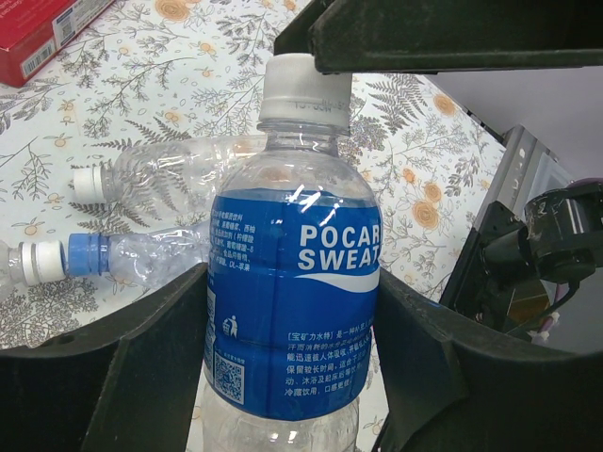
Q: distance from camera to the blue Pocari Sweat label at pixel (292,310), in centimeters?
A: 10.6 cm
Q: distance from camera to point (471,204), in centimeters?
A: 50.4 cm
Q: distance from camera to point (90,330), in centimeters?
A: 8.3 cm
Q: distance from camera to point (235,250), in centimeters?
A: 11.0 cm
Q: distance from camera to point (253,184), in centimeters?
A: 11.1 cm
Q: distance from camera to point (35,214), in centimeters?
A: 30.6 cm
